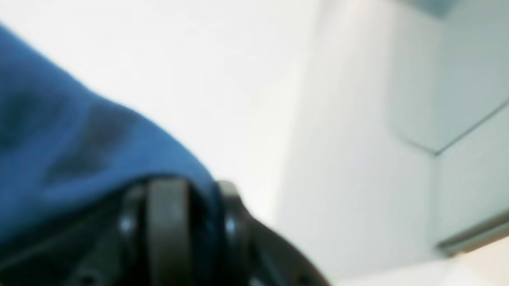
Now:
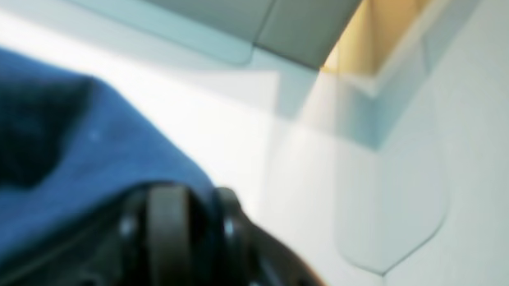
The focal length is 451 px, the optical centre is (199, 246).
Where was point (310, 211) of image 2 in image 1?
[362, 83]
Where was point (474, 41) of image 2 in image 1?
out of view
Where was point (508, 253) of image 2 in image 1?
out of view
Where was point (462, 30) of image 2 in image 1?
out of view
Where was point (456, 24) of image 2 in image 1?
out of view
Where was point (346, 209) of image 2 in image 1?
[400, 83]
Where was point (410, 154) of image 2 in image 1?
[482, 18]
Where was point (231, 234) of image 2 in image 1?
on the gripper
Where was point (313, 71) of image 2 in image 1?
out of view
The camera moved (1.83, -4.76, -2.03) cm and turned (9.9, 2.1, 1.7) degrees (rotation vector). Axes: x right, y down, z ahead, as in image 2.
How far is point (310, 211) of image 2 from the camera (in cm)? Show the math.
In image 1: (362, 83)
Lens distortion: small
Without the rotation = (362, 83) rotated by (-9.9, -2.1, -1.7) degrees = (333, 164)
Parallax in y = 164 - 211 = -47 px
Pixels from centre = 164 - 246 = -82 px
Depth = (focal length * move down - pixels from centre * move ahead) / parallax = (451 * (-4.76) - (-82) * (-2.03)) / (-47) = (-2146.76 - 166.46) / (-47) = -2313.22 / (-47) = 49.2 cm
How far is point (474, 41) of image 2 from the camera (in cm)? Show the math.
In image 1: out of view, so can't triangulate
Depth ≈ 44.6 cm
